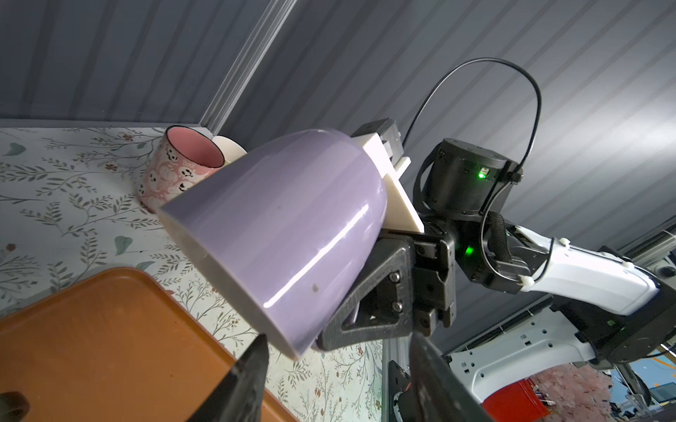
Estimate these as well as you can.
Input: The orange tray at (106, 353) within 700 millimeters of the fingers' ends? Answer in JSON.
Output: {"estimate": true}
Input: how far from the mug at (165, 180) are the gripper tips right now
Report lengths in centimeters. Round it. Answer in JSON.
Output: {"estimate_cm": 37}
